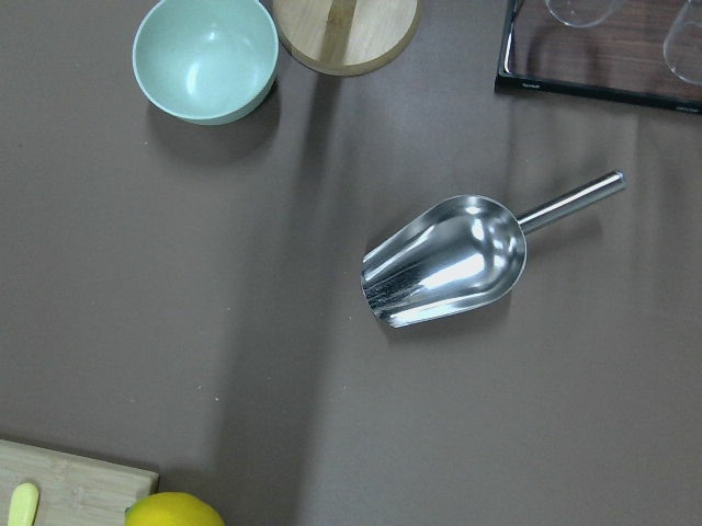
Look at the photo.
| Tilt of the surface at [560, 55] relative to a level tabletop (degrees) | 0 |
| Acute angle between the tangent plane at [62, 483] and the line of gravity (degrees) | 89 |
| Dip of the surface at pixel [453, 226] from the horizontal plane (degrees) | 22 |
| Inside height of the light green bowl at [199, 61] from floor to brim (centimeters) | 4.7 |
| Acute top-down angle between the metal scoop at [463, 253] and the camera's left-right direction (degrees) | 18 |
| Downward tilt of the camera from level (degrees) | 81 |
